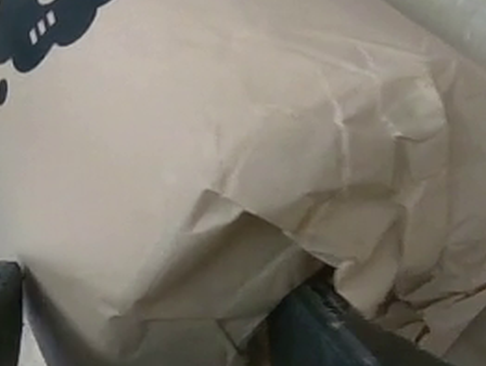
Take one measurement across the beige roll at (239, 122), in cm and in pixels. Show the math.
Real size: about 8.4 cm
Edges: (12, 250), (415, 23)
Apparent size = sqrt((415 - 12)^2 + (250 - 23)^2) = 463 px
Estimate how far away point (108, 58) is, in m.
0.129
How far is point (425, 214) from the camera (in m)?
0.116
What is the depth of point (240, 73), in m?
0.112
